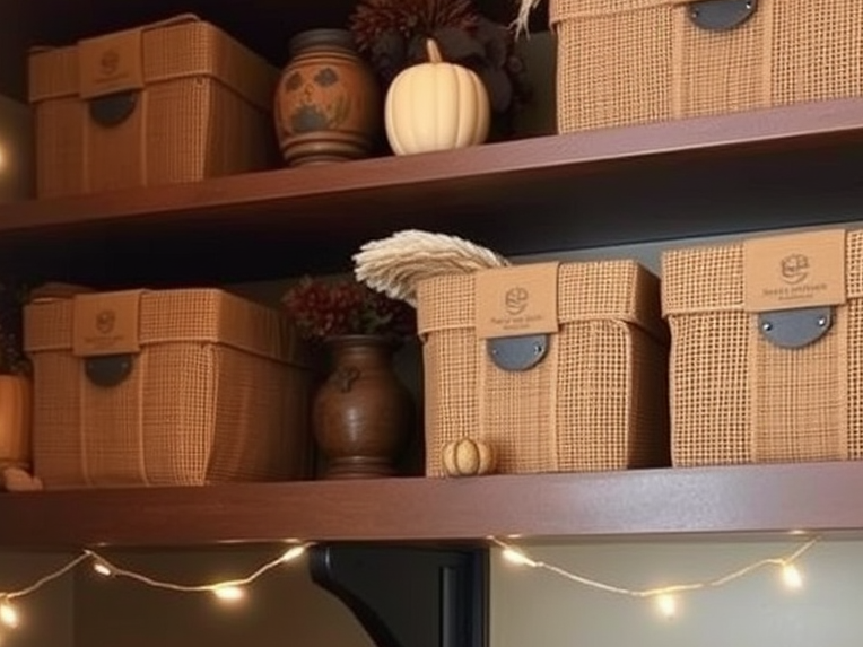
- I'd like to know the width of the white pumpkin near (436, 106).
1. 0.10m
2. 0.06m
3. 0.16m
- 1
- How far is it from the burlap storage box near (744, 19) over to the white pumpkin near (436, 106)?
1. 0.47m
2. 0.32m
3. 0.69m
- 2
